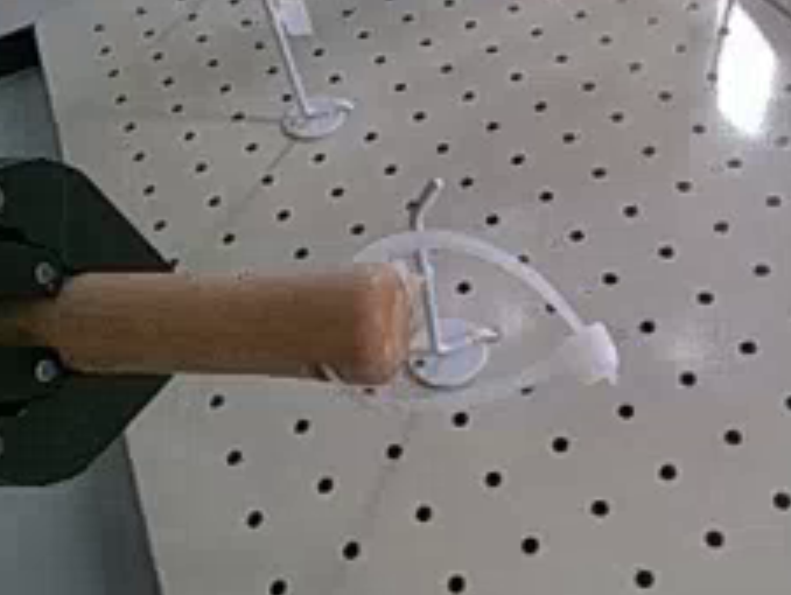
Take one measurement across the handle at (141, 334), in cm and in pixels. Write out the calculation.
Physical size ≈ 1.5 cm
Edge pixels: (141, 274), (141, 372)
Size in the image = 372 − 274 = 98 px
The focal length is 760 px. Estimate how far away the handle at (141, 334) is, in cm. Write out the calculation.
Depth = focal length × physical size / size in the image = 760 × 1.5 / 98 = 11.6 cm
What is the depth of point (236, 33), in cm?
46.8
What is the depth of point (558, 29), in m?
0.434
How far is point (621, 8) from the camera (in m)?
0.440
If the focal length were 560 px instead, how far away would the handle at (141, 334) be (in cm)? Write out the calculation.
Depth = focal length × physical size / size in the image = 560 × 1.5 / 98 = 8.6 cm
